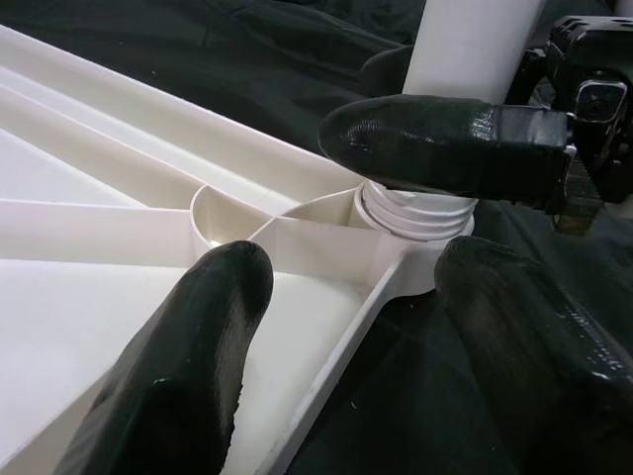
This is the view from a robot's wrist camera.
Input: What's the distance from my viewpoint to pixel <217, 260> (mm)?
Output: 82 mm
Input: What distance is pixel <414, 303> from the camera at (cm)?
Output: 19.5 cm
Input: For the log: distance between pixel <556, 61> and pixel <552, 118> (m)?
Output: 0.030 m
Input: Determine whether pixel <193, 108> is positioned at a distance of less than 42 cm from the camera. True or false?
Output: true
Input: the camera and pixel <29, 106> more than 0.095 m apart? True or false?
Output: true
